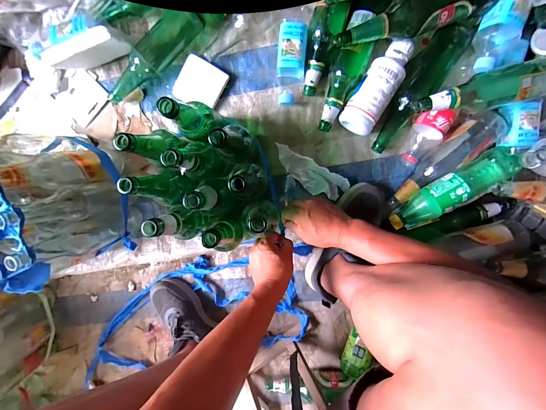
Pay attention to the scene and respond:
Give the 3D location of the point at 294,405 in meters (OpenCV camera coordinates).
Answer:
(0.035, 0.323, 0.427)

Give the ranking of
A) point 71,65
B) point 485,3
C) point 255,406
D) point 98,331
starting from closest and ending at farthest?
point 485,3
point 71,65
point 255,406
point 98,331

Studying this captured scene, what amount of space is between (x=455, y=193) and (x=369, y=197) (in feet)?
0.48

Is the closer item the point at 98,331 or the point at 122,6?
the point at 122,6

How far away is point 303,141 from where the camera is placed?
1.960ft

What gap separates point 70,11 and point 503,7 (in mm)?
830

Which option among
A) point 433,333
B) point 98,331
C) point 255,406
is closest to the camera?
point 433,333

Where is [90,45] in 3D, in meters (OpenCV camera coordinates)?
(-0.334, -0.292, 0.483)

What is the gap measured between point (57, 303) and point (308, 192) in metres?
0.73

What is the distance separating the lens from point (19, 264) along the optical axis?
1.324ft

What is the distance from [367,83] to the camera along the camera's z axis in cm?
51.4

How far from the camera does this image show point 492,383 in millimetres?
149

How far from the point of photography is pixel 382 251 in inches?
15.84

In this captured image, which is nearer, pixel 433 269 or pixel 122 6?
pixel 433 269

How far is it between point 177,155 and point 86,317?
625 millimetres

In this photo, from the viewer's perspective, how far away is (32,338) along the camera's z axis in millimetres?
627

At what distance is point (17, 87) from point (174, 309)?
0.63 meters

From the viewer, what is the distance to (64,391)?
748 millimetres

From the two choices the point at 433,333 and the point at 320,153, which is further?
the point at 320,153

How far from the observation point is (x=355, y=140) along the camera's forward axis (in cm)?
58.2

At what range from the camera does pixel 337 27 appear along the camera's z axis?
0.53m

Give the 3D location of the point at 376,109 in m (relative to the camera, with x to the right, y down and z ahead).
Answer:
(0.200, -0.184, 0.509)

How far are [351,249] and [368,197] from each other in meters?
0.15
